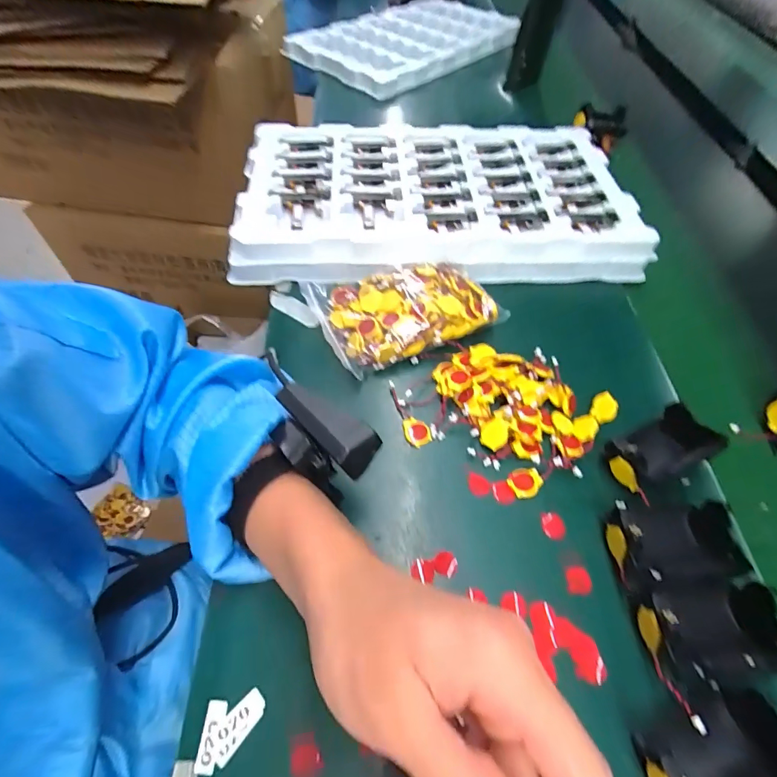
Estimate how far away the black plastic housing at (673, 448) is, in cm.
30.6
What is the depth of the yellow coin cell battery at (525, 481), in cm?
31.3
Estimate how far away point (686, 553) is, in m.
0.26
